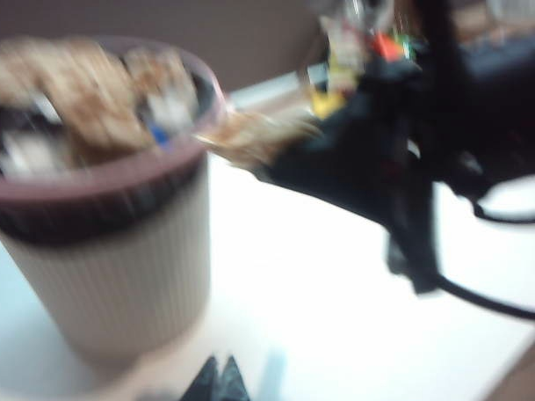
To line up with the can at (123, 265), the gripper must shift left.
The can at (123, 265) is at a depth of 34 cm.
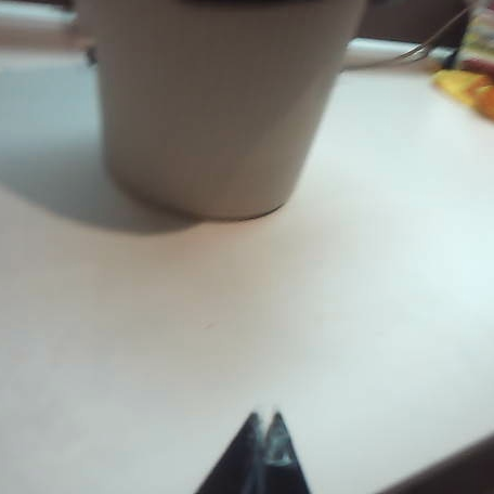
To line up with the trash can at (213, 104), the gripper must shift left.
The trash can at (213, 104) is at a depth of 36 cm.
